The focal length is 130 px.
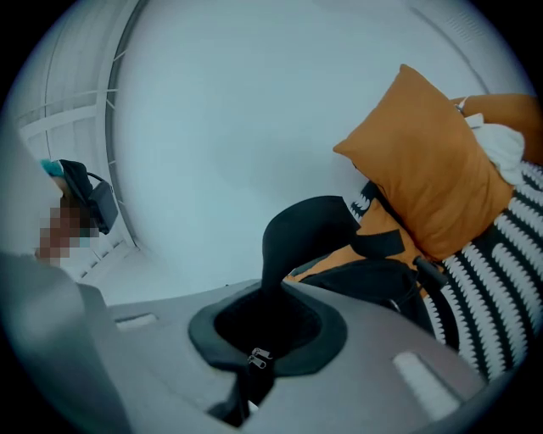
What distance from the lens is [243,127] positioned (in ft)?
1.505

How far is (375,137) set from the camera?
27.0 cm

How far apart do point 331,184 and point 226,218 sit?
1.839 feet

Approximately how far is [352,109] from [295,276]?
31.00 inches

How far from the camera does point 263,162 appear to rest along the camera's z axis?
50.8cm

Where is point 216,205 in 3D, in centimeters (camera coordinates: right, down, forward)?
(-31.0, -5.6, 67.8)

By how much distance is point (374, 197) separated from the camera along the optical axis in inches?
14.17

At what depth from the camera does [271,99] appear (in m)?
0.381

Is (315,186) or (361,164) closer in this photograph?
(361,164)

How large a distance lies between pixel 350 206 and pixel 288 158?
1.044 feet

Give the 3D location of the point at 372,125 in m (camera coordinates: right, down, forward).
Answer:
(0.286, -0.256, 0.265)

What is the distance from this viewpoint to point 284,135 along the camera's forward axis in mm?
436

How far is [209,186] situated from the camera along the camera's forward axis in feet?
2.078

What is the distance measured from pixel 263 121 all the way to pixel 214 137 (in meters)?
0.245

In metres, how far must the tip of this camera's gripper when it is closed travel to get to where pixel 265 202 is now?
0.500

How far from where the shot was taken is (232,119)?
45.0 centimetres

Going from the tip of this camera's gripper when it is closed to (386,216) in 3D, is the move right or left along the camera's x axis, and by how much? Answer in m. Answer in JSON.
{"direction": "right", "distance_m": 0.374}

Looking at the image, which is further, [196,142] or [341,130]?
[196,142]

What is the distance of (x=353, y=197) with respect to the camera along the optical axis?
46.4 centimetres

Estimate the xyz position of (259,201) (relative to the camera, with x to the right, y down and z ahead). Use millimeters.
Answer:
(-63, -68, 599)

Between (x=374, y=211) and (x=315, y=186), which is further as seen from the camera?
(x=315, y=186)

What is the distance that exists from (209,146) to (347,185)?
0.630 m

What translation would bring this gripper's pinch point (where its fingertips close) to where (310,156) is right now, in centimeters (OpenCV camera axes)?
(15.1, -27.6, 34.0)

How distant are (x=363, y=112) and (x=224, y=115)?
1.776 feet
